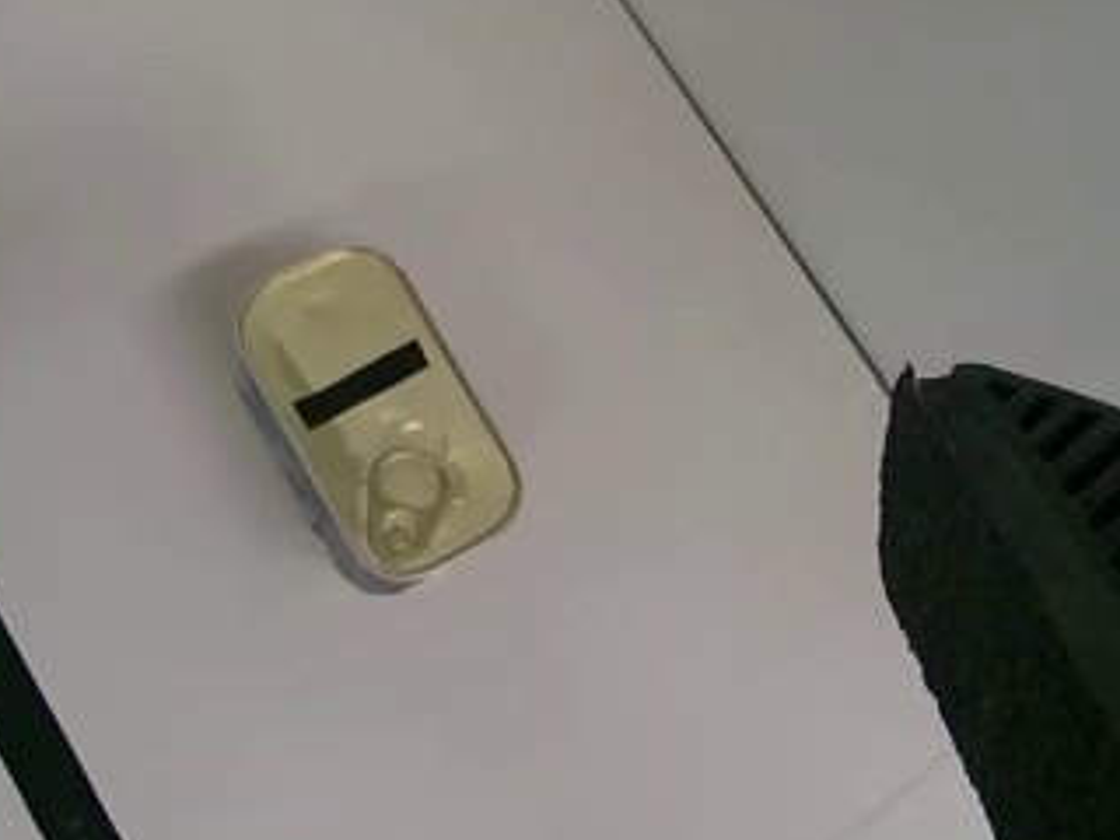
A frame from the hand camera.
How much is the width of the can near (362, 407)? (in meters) 0.059 meters
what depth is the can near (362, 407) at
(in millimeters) 410 millimeters
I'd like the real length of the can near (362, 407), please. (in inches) 4.0 inches
